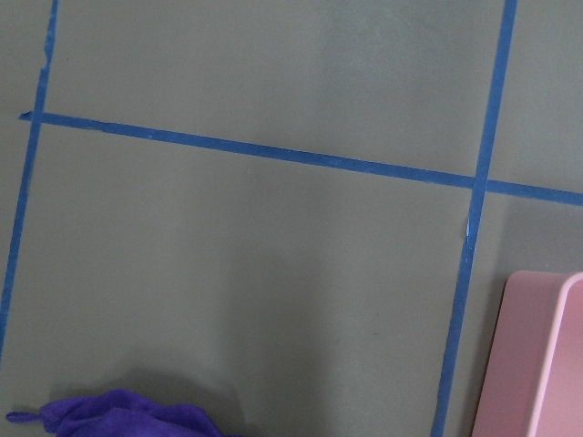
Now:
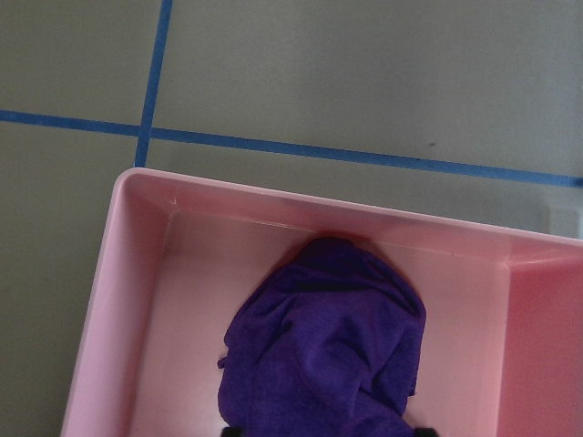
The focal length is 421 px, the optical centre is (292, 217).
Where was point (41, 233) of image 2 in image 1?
[371, 288]
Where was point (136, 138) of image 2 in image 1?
[471, 192]
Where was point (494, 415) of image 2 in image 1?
out of view
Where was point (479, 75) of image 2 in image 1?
out of view
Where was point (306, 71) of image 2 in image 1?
out of view
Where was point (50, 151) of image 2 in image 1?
[379, 202]
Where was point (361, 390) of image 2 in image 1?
out of view
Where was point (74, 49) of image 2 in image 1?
[402, 88]
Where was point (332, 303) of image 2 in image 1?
out of view
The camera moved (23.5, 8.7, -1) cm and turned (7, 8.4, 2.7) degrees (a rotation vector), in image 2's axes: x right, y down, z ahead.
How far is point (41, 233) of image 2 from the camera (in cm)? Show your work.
Match in image 1: (371, 288)
Lens distortion: small
With the camera's turn undone = (371, 288) rotated by (-7, -8.4, -2.7) degrees = (314, 338)
Disparity in x = 314 − 41 = 273 px
Pixels from centre = 314 − 292 = 22 px
Depth = (focal length × move right − pixels from centre × move ahead) ÷ disparity = (421 × 23.5 − 22 × (-1)) ÷ 273 = (9893.5 − (-22)) ÷ 273 = 9915.5 ÷ 273 = 36.3 cm
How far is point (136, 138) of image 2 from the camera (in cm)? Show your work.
Match in image 1: (471, 192)
Lens distortion: small
With the camera's turn undone = (471, 192) rotated by (-7, -8.4, -2.7) degrees = (402, 237)
Disparity in x = 402 − 136 = 266 px
Pixels from centre = 402 − 292 = 110 px
Depth = (focal length × move right − pixels from centre × move ahead) ÷ disparity = (421 × 23.5 − 110 × (-1)) ÷ 266 = (9893.5 − (-110)) ÷ 266 = 10003.5 ÷ 266 = 37.6 cm
